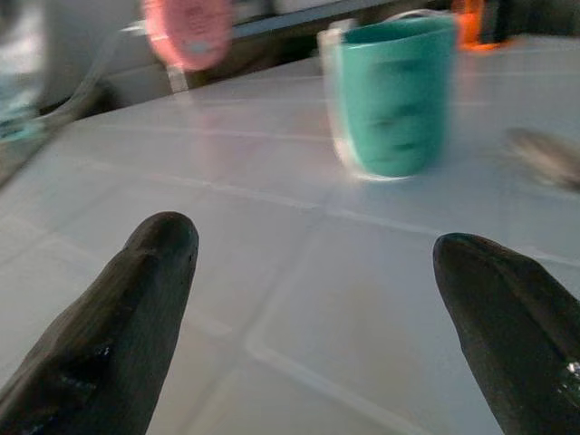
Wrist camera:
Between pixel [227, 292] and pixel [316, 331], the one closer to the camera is pixel [316, 331].
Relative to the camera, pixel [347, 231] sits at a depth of twenty-two centimetres.
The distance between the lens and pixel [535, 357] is six centimetres.
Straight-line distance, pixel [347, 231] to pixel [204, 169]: eighteen centimetres.
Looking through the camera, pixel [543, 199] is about twenty-one centimetres away.
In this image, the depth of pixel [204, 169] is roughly thirty-four centimetres.
